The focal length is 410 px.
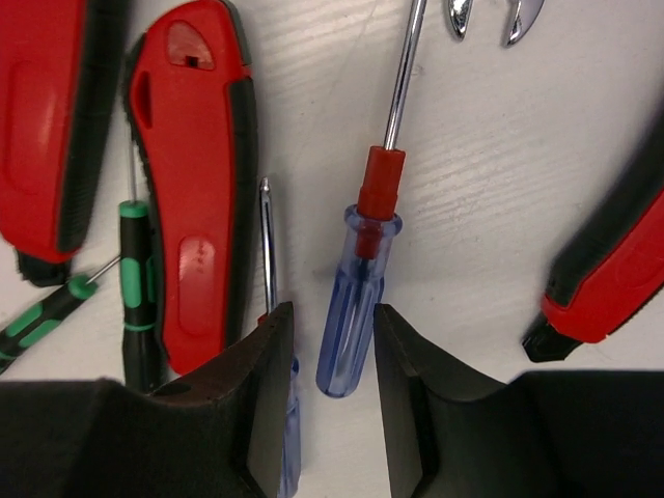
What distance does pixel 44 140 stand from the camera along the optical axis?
5.05 inches

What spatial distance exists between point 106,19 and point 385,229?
0.106 metres

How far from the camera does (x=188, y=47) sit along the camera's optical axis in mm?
113

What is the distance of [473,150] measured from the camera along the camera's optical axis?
5.55 inches

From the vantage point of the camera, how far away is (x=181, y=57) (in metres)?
0.114

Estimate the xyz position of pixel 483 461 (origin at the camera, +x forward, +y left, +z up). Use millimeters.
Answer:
(48, -18, -25)

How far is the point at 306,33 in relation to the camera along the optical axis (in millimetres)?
129

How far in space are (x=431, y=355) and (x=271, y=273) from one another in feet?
0.256

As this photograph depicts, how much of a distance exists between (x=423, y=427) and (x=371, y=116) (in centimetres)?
10.4

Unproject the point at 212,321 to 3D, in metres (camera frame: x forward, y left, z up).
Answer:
(0.153, 0.047, -0.026)

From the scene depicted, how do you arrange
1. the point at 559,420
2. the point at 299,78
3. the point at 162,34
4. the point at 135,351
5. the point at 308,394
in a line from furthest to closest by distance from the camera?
the point at 308,394
the point at 135,351
the point at 299,78
the point at 162,34
the point at 559,420

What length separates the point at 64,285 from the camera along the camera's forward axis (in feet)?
0.534

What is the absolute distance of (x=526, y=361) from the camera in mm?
175

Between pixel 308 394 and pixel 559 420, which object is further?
pixel 308 394

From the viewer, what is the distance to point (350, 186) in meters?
0.148

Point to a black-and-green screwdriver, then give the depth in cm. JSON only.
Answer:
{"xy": [135, 301], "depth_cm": 15.4}

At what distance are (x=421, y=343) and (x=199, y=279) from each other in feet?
0.272

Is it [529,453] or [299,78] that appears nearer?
[529,453]
